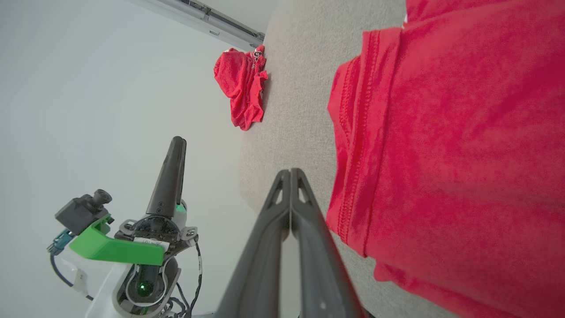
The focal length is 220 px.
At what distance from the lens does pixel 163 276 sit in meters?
0.240

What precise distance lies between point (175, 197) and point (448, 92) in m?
0.253

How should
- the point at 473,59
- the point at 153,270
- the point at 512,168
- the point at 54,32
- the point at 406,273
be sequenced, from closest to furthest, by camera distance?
1. the point at 512,168
2. the point at 473,59
3. the point at 406,273
4. the point at 153,270
5. the point at 54,32

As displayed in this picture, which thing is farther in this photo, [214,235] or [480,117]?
[214,235]

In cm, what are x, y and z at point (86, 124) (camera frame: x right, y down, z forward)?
(-66.0, -11.2, 71.3)

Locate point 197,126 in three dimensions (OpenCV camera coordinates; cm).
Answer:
(-33.5, -12.5, 86.2)

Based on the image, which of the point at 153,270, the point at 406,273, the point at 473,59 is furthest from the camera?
the point at 153,270

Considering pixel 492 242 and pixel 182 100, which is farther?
pixel 182 100

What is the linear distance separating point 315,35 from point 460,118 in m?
0.243

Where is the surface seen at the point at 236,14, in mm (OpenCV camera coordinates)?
(-216, -679, 1020)

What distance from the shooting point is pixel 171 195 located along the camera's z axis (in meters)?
0.227

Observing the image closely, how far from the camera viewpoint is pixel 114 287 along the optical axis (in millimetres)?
221

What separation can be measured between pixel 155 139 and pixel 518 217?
924 millimetres

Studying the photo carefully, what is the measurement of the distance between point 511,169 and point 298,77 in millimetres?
268

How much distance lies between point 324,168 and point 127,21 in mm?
915

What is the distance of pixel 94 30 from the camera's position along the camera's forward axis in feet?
2.299

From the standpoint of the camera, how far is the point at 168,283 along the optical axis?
24.5cm

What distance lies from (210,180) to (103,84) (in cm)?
49.5

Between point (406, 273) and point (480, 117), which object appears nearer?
point (480, 117)

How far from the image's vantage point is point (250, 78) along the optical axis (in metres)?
0.454

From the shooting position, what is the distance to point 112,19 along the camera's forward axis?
71.9cm

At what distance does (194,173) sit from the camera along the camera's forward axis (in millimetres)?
853

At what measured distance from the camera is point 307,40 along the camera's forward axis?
324 millimetres
